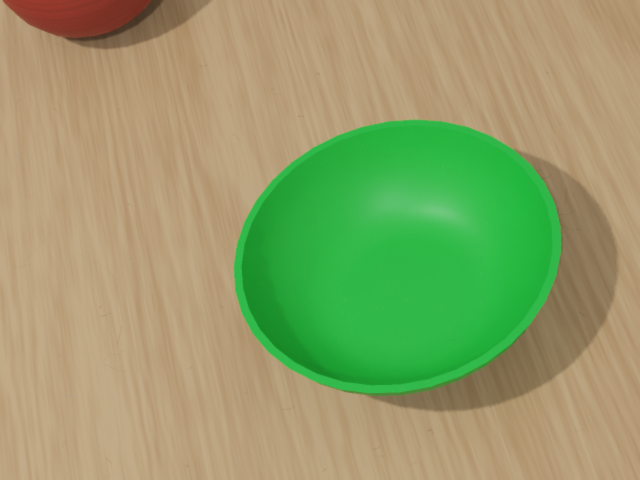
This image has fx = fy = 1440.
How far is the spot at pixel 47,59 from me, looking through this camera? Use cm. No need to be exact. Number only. 66
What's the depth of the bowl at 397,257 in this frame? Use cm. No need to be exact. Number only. 55
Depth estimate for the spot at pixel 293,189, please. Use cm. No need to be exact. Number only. 55
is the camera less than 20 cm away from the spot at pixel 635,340 no
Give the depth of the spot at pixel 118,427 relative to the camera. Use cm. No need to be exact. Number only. 53
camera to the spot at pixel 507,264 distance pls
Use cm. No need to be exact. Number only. 53
